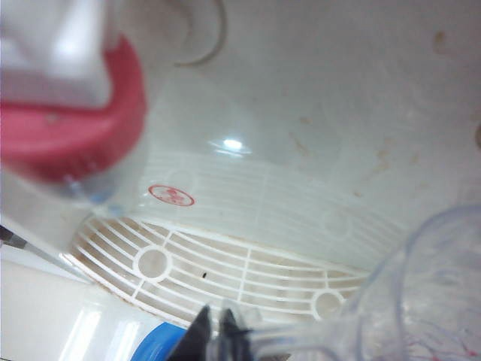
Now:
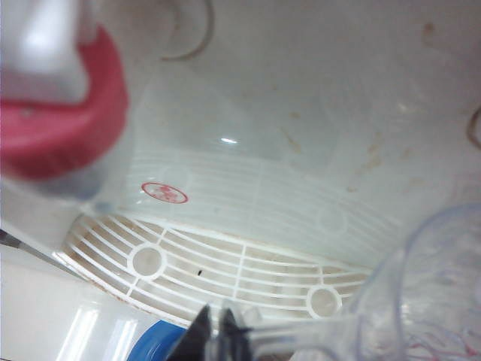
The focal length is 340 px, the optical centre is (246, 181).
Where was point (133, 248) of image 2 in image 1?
[139, 250]
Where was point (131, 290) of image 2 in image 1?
[136, 292]
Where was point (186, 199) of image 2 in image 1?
[192, 202]
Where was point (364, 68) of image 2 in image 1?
[373, 74]
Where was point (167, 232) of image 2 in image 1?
[173, 235]
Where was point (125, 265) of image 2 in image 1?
[131, 267]
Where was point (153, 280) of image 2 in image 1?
[159, 283]
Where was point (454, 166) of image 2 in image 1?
[460, 172]
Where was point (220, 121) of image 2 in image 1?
[229, 125]
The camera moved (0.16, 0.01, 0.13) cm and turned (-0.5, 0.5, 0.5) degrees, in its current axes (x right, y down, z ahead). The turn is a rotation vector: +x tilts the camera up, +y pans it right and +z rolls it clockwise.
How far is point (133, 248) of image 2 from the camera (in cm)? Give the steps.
Match in image 1: (139, 250)
Lens distortion: small
Corrected for the turn = (139, 250) rotated by (0.5, -0.5, -0.5) degrees = (137, 248)
Shift in x = 137 - 133 = 4 px, too small to triangulate
Depth: about 22.2 cm
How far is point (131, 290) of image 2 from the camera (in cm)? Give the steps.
Match in image 1: (136, 292)
Lens distortion: small
Corrected for the turn = (136, 292) rotated by (0.5, -0.5, -0.5) degrees = (134, 290)
Shift in x = 134 - 131 = 3 px, too small to triangulate
Depth: about 21.3 cm
